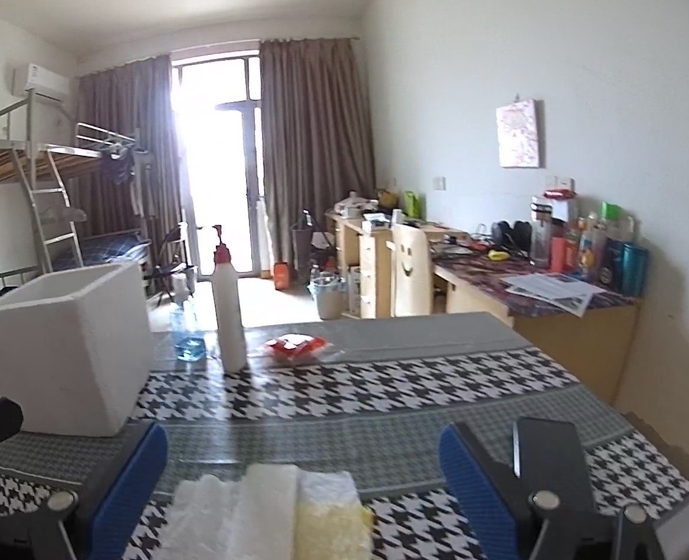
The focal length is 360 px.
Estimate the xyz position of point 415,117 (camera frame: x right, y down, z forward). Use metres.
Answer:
(0.560, -1.242, 2.525)

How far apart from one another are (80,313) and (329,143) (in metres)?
3.720

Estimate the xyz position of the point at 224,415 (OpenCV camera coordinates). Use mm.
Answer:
(-129, 146, 357)

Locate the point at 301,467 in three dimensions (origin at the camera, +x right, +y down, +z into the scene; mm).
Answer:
(-35, 163, 285)

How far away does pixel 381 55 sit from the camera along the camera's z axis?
298.4cm

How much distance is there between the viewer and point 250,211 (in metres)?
3.817

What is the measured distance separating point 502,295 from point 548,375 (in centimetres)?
37.7

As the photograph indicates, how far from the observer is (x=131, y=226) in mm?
3412

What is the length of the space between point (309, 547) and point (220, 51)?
432.1 centimetres

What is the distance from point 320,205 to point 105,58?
3153 mm

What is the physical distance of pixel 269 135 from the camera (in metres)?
3.542

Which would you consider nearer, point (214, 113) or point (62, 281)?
point (62, 281)

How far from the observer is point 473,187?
1.853m

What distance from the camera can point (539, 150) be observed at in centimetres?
127.2

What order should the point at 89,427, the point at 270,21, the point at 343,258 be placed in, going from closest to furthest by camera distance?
the point at 89,427 < the point at 343,258 < the point at 270,21

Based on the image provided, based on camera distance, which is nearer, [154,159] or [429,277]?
[429,277]

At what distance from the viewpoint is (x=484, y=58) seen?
149.3 cm

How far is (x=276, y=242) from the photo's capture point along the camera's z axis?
374.8cm

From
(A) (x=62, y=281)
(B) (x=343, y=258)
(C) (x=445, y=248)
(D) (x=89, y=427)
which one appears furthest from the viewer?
(B) (x=343, y=258)

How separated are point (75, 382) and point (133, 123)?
397.4cm

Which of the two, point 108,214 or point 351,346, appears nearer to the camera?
point 351,346

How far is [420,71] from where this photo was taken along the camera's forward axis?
2266 millimetres

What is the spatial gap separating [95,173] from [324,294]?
116.34 inches
